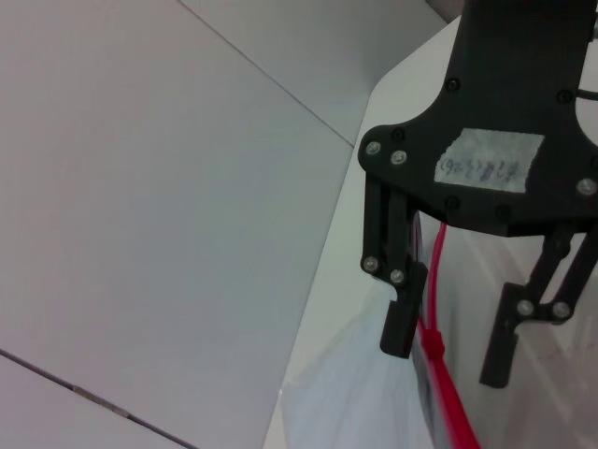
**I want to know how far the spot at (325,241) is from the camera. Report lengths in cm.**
~61.7 cm.

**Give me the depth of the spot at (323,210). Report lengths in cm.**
~62.9 cm.

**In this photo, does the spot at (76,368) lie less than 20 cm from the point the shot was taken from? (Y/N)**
N.

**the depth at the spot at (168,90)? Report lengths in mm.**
~557 mm.

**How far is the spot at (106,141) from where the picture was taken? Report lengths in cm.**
~49.4 cm.

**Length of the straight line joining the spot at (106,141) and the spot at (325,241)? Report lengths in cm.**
~24.9 cm.

